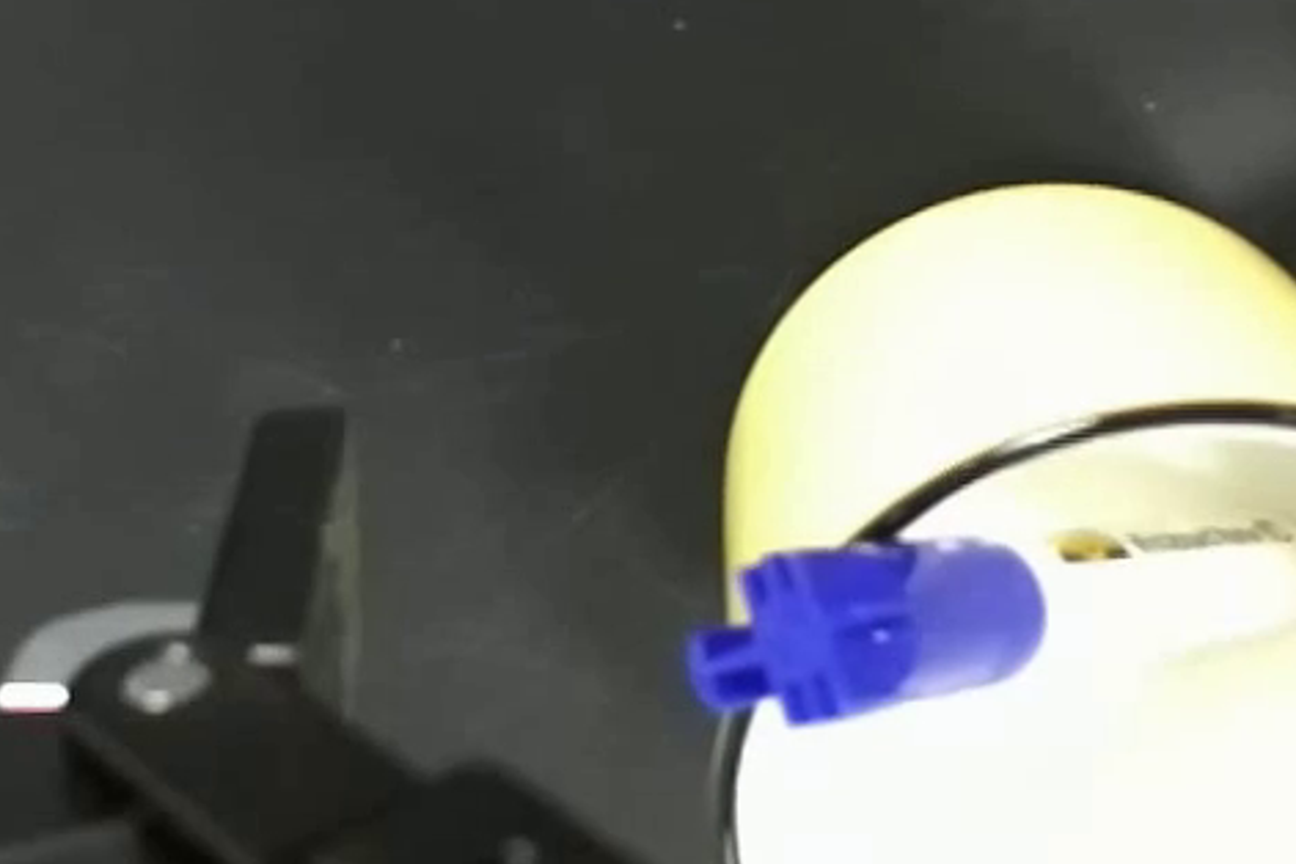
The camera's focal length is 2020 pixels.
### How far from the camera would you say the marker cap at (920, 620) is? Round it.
0.18 meters.

